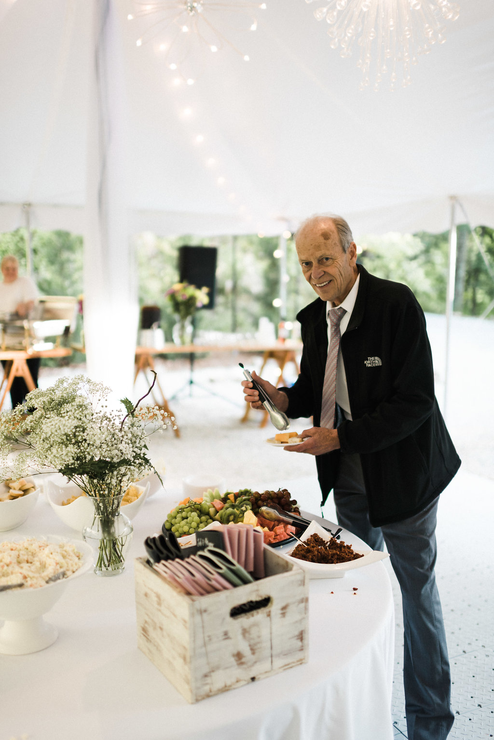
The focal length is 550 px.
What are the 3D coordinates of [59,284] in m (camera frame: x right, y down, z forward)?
(-3.57, -1.62, 10.54)

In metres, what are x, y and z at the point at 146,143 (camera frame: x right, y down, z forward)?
(-0.83, -1.87, 4.59)

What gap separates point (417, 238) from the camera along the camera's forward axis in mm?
12336

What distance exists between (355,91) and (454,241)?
2.03m

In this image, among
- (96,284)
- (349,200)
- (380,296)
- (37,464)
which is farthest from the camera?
(349,200)

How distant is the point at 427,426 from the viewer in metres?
1.59

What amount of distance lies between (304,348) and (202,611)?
3.73ft

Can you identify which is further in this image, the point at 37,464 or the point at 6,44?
the point at 6,44

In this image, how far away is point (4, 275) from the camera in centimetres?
558

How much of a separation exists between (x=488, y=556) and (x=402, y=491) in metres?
1.88

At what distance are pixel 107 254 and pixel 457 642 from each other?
2.37 m

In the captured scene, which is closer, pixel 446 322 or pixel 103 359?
pixel 103 359

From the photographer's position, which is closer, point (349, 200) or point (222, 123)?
point (222, 123)

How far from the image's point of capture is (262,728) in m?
0.83

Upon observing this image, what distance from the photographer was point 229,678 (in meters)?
0.86

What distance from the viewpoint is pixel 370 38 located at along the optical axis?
2047 millimetres

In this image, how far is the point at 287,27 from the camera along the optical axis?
2.81m

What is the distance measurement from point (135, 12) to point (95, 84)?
640 mm

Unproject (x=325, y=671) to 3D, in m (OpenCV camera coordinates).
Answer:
(0.13, 0.50, 0.93)

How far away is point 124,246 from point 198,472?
6.94 feet

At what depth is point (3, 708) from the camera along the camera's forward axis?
85cm

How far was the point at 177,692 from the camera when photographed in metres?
0.88

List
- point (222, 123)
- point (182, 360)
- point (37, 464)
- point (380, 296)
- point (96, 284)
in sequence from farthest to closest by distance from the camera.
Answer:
point (182, 360) → point (222, 123) → point (96, 284) → point (380, 296) → point (37, 464)
